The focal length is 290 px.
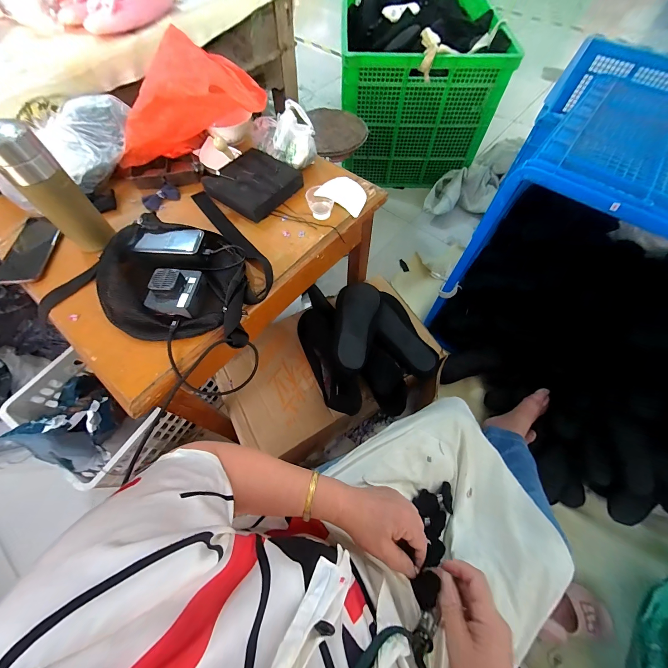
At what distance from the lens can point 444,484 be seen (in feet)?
1.720

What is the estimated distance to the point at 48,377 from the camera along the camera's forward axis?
753 millimetres

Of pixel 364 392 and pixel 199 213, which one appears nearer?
pixel 199 213

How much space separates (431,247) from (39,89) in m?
1.251

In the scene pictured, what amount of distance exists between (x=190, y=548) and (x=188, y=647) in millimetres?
43

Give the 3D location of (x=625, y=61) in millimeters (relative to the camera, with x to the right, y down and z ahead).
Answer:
(1103, -1031, 1088)

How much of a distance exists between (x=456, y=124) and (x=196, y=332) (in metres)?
1.423

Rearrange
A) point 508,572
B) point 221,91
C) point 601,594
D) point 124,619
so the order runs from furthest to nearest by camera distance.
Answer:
point 601,594, point 221,91, point 508,572, point 124,619

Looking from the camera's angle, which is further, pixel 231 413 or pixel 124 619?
pixel 231 413

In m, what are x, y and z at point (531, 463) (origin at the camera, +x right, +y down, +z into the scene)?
(0.481, 0.314, 0.701)

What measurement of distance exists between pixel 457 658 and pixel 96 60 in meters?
1.185

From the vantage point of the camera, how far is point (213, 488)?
28.7 cm

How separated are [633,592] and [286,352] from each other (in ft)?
3.406

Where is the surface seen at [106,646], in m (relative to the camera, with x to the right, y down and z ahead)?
(-0.100, 0.137, 0.126)

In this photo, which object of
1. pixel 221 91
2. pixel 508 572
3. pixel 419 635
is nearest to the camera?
pixel 419 635

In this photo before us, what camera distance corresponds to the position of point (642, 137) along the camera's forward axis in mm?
612

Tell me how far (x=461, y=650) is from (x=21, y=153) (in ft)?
2.657

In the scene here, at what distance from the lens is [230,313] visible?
45.4 centimetres

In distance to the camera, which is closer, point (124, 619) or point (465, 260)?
point (124, 619)

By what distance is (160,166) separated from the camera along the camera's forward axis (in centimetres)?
63.7

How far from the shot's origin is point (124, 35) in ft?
2.093

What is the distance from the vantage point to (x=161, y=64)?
555 millimetres

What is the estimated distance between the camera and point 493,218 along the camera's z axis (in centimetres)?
65.1
